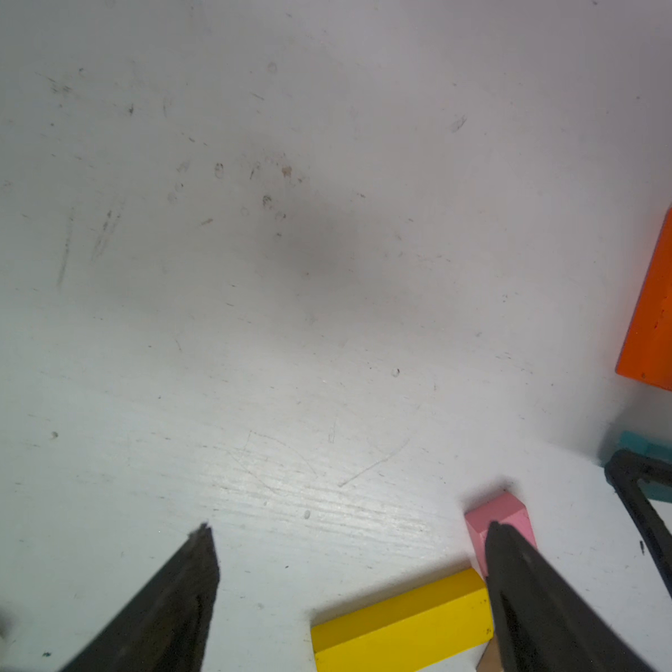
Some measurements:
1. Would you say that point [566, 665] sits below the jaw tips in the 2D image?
Yes.
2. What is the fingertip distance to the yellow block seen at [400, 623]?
Around 12.4 centimeters to the yellow block seen at [400, 623].
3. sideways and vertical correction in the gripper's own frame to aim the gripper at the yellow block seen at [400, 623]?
The in-plane displacement from the gripper axis to the yellow block seen at [400, 623] amounts to 2.0 centimeters to the right and 11.5 centimeters down.
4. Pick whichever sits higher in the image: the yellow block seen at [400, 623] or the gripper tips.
In the image, the gripper tips appear higher than the yellow block seen at [400, 623].
